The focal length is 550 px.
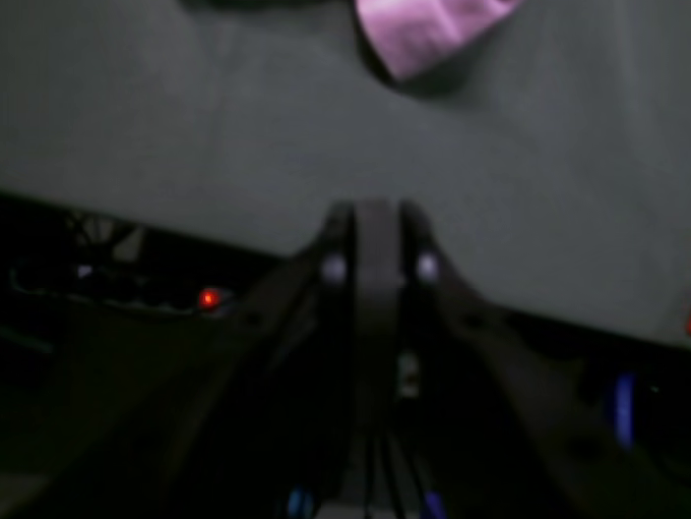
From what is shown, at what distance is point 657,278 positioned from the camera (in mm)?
224

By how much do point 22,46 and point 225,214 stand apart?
75 mm

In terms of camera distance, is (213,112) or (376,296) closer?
(376,296)

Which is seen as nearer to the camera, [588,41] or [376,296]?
[376,296]

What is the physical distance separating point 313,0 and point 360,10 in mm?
16

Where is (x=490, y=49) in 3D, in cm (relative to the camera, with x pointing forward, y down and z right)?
(20.0, -7.6, 5.3)

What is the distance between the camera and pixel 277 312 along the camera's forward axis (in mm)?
88

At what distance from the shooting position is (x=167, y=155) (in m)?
0.179

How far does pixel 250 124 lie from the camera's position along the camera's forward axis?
0.184 m

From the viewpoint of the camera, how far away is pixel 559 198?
21.1 centimetres

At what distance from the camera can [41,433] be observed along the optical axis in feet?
2.879

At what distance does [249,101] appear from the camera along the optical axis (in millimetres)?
183

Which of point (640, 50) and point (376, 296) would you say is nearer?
point (376, 296)

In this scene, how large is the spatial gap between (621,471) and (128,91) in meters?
0.168

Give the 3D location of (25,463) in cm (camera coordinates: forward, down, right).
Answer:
(87.8, 32.2, -50.3)

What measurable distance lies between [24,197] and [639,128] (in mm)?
221

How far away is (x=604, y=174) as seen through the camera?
0.700 ft

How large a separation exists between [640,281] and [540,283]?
1.83 inches

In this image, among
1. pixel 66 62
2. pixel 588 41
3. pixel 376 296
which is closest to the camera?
pixel 376 296

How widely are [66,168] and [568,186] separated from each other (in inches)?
6.92

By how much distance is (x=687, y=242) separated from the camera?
22.5 cm

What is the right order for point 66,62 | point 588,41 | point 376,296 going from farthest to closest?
point 588,41 → point 66,62 → point 376,296

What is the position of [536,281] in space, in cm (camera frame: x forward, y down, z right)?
(21.2, 0.9, 7.4)
